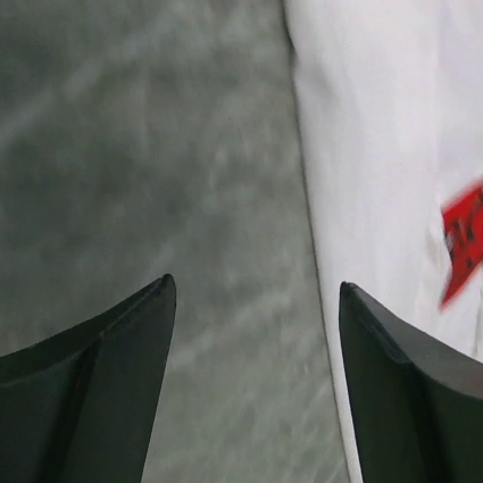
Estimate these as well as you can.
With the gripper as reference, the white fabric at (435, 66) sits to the right.
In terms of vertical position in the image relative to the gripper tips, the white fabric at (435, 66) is further up.
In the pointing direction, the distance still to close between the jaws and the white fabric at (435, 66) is 5.9 inches.
